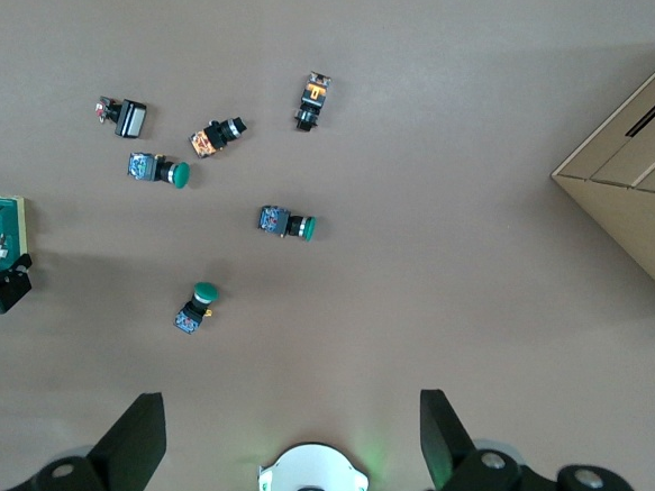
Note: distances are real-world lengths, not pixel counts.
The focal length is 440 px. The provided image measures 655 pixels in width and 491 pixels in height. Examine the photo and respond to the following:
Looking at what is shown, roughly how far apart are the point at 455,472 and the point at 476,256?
591mm

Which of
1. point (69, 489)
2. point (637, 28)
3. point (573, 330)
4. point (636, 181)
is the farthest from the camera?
point (573, 330)

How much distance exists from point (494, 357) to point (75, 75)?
2.501ft

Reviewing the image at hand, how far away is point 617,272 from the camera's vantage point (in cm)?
66.6

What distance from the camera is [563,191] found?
2.086 feet

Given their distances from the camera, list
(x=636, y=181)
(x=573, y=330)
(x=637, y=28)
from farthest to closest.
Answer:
(x=573, y=330) → (x=637, y=28) → (x=636, y=181)

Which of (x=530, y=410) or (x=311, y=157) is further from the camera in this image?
(x=530, y=410)

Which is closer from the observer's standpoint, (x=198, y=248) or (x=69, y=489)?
(x=69, y=489)

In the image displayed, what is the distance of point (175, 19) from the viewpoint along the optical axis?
0.584 metres

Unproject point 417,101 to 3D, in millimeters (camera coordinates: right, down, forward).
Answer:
(126, -202, 608)

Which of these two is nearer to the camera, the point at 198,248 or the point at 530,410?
the point at 198,248

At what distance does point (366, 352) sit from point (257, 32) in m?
0.505

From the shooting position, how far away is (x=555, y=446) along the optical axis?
743 mm

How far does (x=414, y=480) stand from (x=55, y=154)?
0.789 metres

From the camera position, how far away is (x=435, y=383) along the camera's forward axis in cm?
71.7

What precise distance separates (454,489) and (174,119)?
0.624 m

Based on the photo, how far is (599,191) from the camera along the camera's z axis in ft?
1.743

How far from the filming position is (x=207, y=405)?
2.408 feet

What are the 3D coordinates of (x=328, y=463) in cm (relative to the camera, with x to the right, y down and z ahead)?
(0.2, 36.4, 72.7)

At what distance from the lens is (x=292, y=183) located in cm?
63.8

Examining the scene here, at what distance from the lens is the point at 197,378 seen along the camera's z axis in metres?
0.722

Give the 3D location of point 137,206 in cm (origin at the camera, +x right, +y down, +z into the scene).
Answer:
(-28.7, -6.0, 65.0)

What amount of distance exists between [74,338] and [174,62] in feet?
1.541
